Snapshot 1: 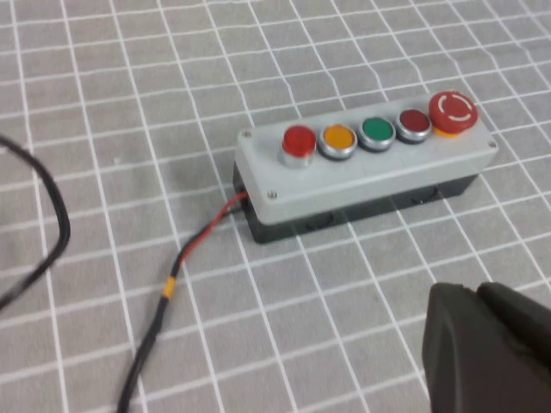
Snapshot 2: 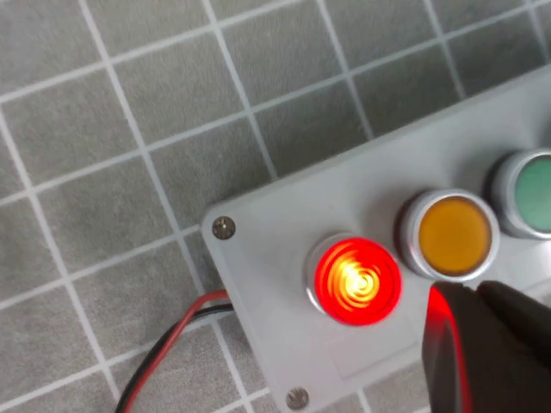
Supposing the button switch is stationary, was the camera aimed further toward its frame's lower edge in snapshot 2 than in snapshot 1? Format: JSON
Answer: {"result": "no"}
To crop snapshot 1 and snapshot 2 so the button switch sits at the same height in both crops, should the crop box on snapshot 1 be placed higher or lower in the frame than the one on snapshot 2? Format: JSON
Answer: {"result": "higher"}
